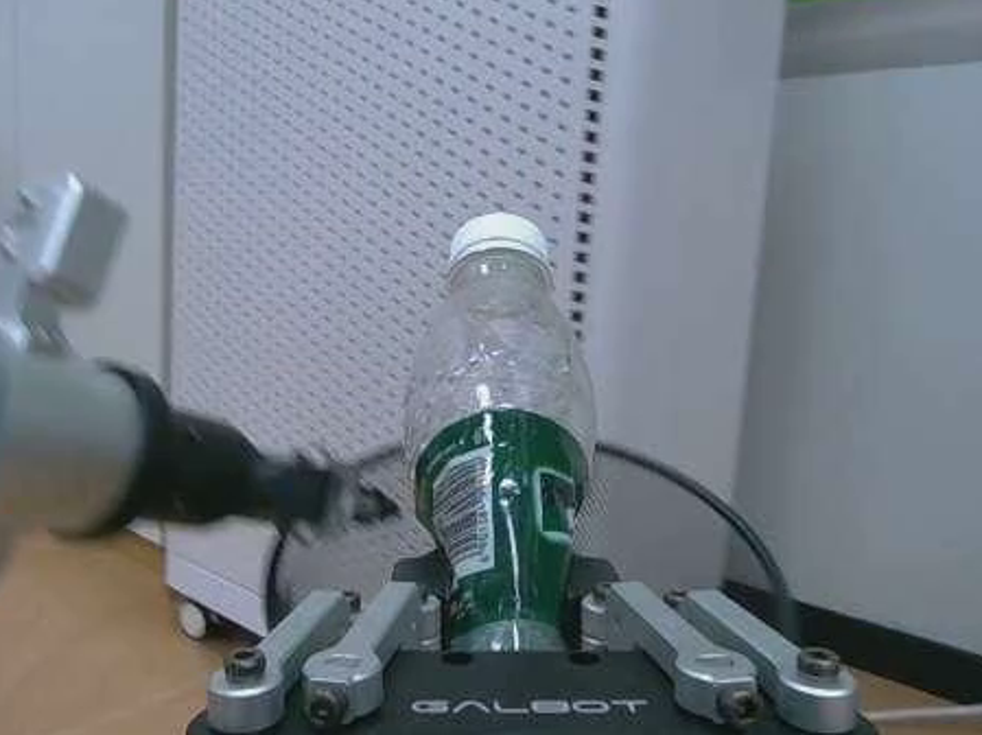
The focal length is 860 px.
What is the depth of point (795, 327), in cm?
103.2
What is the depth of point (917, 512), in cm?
95.9
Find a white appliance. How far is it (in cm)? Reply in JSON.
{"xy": [427, 40], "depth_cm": 67.7}
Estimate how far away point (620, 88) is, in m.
0.588
